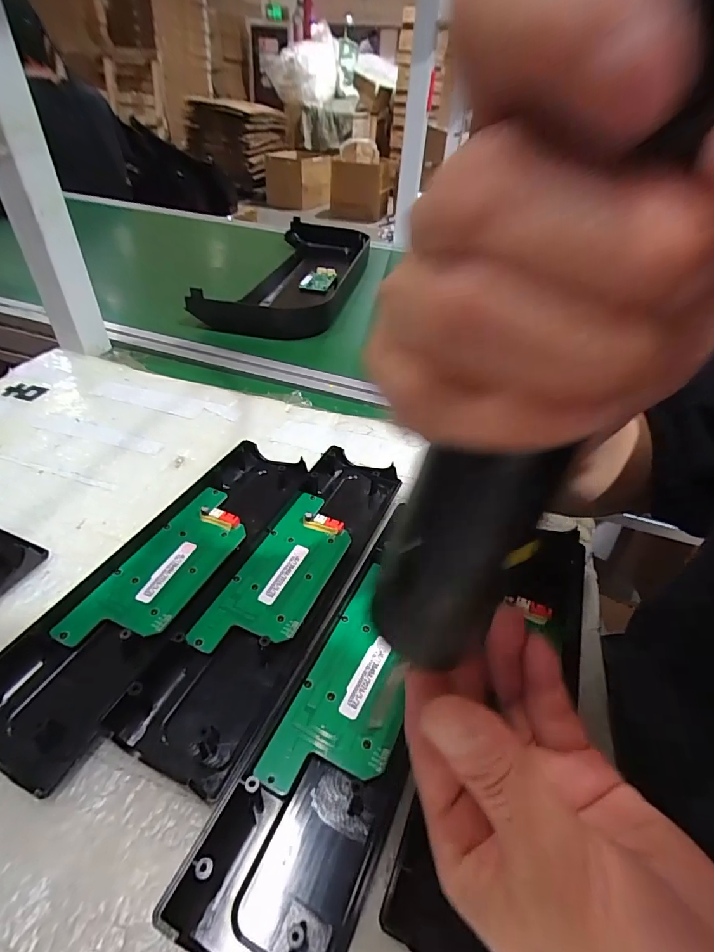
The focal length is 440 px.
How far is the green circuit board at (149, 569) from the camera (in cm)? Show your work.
Endpoints: (62, 645), (227, 495)
True size ≈ 14.6 cm
Size in pixels = sqrt((227 - 62)^2 + (645 - 495)^2) = 223 px
Depth = focal length * true size / size in pixels = 440 * 14.6 / 223 = 28.8 cm
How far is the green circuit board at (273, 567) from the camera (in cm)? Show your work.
Endpoints: (322, 498), (198, 650)
True size ≈ 12.9 cm
Size in pixels = sqrt((322 - 198)^2 + (650 - 498)^2) = 196 px
Depth = focal length * true size / size in pixels = 440 * 12.9 / 196 = 29.0 cm
